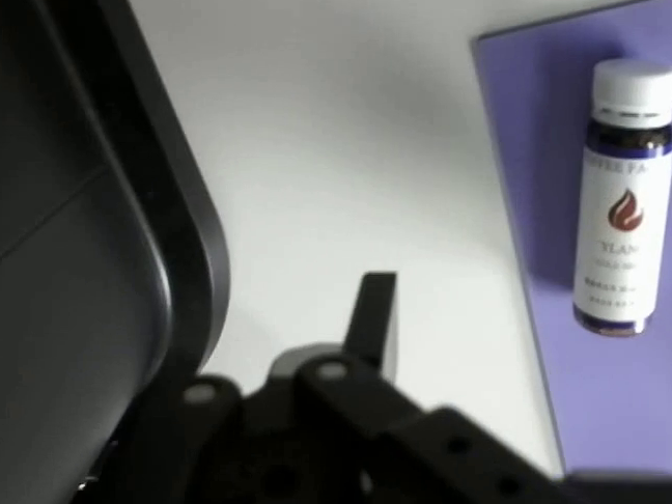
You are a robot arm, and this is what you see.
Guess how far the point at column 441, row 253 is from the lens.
Somewhere near 237 mm.
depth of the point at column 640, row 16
About 196 mm from the camera.
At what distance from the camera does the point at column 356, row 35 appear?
212 mm.
